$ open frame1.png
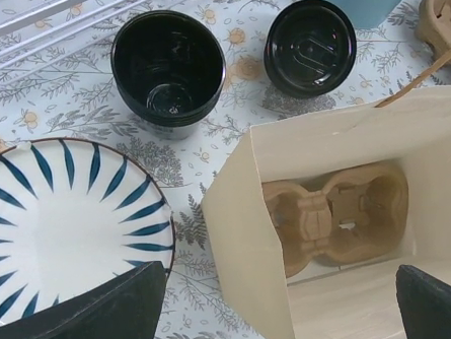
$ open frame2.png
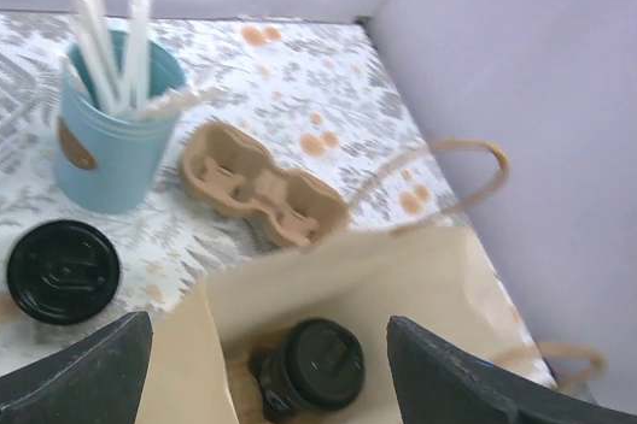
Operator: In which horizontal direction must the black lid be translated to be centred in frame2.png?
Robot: right
